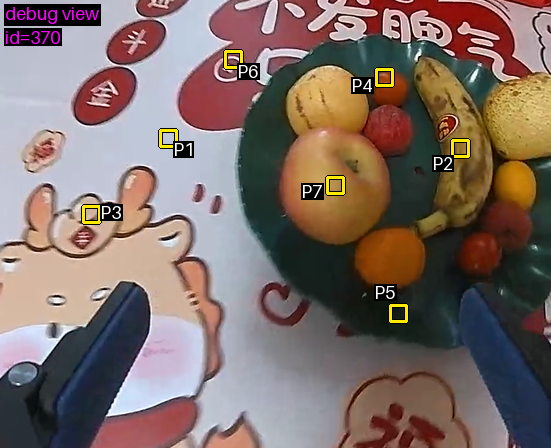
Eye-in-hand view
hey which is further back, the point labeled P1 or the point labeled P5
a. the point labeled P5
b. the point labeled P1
b. the point labeled P1
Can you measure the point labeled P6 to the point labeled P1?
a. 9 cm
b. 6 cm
a. 9 cm
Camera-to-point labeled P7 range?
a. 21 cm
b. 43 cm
a. 21 cm
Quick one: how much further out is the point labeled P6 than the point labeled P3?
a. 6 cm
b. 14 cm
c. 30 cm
a. 6 cm
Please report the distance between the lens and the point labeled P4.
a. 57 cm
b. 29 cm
b. 29 cm
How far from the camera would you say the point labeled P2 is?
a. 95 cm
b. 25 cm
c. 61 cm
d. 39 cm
b. 25 cm
